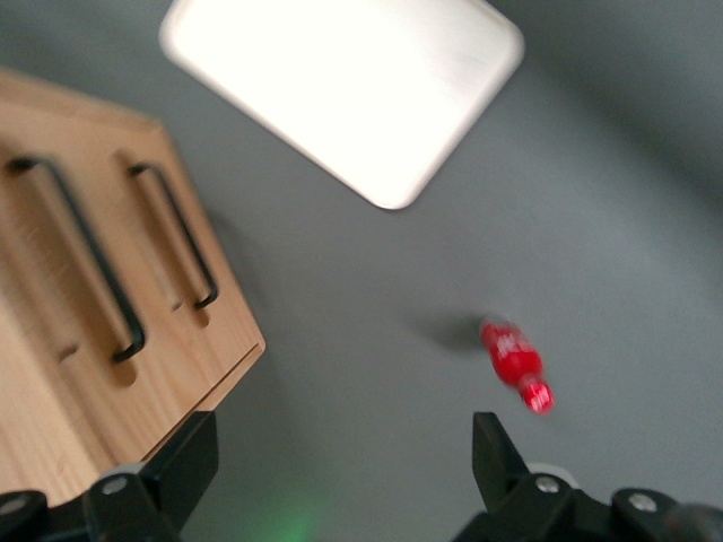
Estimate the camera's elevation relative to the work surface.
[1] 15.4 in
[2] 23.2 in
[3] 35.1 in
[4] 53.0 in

[2]

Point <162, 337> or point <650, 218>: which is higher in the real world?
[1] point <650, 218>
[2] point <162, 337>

[2]

